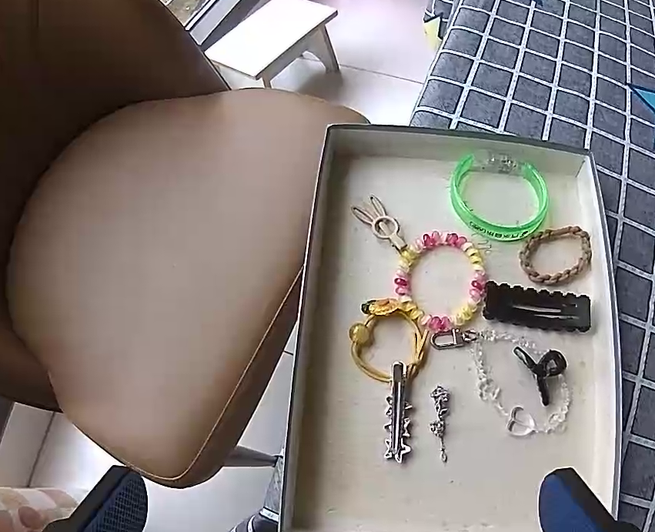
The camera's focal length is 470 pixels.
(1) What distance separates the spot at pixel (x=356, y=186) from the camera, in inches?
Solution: 14.5 in.
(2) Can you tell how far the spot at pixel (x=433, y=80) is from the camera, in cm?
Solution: 41.2 cm.
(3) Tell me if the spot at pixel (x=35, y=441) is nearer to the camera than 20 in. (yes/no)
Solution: No.
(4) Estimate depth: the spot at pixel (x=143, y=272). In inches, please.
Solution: 20.0 in.
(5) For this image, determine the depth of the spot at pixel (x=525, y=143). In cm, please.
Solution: 34.0 cm.
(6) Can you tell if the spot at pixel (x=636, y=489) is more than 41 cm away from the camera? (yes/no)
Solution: No.
